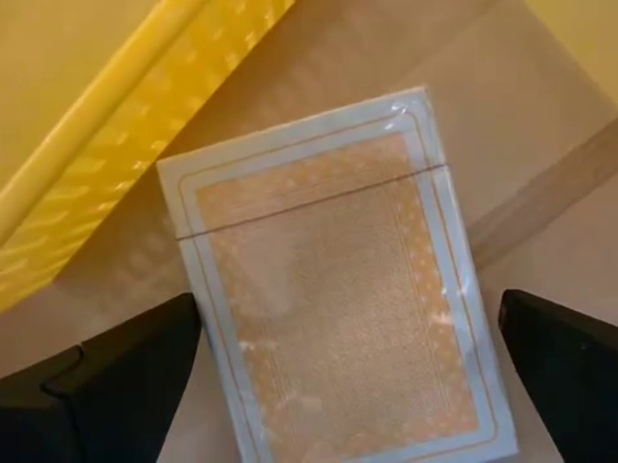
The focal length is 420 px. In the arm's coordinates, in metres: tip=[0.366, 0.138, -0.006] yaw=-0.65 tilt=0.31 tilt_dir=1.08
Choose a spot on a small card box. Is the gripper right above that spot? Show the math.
Small card box: at (330, 283)
Where the gripper would land: (352, 308)
Offset right in the picture ≈ -0.005 m
Offset up in the picture ≈ 0.009 m
Picture right, in the arm's axes = (cos(yaw), sin(yaw)) = (cos(-0.65), sin(-0.65)) = (0.796, -0.605)
Picture up, in the arm's axes = (-sin(yaw), cos(yaw)) = (0.605, 0.796)
Move = offset right * picture right + offset up * picture up = -0.005 * (0.796, -0.605) + 0.009 * (0.605, 0.796) = (0.001, 0.010) m
New position = tip + move = (0.366, 0.138) + (0.001, 0.010) = (0.367, 0.148) m
Length of the move = sqrt(0.001^2 + 0.010^2) = 0.010 m
Lined up (within 0.02 m)? 0.010 < 0.02, so yes
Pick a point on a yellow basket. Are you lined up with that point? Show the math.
Yellow basket: at (52, 142)
Where the gripper would land: (352, 308)
Offset right in the picture ≈ -0.045 m
Offset up in the picture ≈ 0.036 m
Picture right, in the arm's axes = (cos(yaw), sin(yaw)) = (cos(-0.65), sin(-0.65)) = (0.796, -0.605)
Picture up, in the arm's axes = (-sin(yaw), cos(yaw)) = (0.605, 0.796)
Move = offset right * picture right + offset up * picture up = -0.045 * (0.796, -0.605) + 0.036 * (0.605, 0.796) = (-0.014, 0.056) m
New position = tip + move = (0.366, 0.138) + (-0.014, 0.056) = (0.352, 0.194) m
Length of the move = sqrt((-0.014)^2 + 0.056^2) = 0.058 m
Lined up (within 0.02 m)? 0.058 >= 0.02, so no
